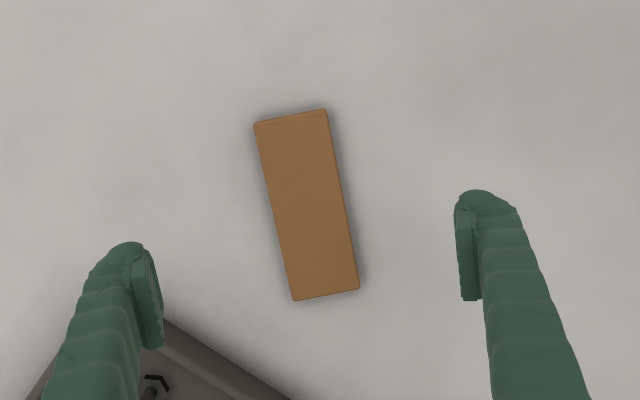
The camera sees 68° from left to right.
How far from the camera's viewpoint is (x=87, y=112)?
0.323 m

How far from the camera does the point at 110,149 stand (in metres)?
0.329

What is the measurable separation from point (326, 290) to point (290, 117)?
124 millimetres

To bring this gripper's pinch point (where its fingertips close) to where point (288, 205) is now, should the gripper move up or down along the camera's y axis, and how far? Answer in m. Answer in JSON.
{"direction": "up", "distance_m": 0.023}

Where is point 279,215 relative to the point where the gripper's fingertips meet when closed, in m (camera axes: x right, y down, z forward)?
(-0.021, -0.016, 0.097)

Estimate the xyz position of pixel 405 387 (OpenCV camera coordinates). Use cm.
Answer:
(6.7, 14.6, 37.4)

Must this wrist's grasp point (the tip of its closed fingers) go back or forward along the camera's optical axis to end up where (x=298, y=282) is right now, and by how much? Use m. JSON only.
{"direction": "forward", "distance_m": 0.108}

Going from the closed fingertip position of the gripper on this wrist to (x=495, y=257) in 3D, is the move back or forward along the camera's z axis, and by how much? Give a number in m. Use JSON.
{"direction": "back", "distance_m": 0.072}

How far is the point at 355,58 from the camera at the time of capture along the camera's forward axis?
1.048 ft

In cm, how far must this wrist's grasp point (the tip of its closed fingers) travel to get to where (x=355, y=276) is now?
11.6

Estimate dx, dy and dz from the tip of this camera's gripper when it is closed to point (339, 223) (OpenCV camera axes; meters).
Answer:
(0.020, -0.010, 0.099)

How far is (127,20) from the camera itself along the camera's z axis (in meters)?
0.311

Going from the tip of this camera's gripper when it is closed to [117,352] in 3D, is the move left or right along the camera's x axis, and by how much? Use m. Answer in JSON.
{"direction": "left", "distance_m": 0.053}

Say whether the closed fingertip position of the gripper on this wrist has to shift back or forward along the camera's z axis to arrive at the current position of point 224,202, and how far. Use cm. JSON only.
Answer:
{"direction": "forward", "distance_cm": 10.6}

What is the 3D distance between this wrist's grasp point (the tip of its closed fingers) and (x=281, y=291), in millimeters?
131

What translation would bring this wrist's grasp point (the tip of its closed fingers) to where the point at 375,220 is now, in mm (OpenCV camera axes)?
(46, -12, 112)

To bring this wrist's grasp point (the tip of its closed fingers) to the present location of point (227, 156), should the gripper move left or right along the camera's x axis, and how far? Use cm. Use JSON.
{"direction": "left", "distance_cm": 5.8}

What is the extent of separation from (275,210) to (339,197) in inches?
1.76

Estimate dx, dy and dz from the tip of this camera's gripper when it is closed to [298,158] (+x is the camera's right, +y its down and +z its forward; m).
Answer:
(-0.008, -0.054, 0.089)

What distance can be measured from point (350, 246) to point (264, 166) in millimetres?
82
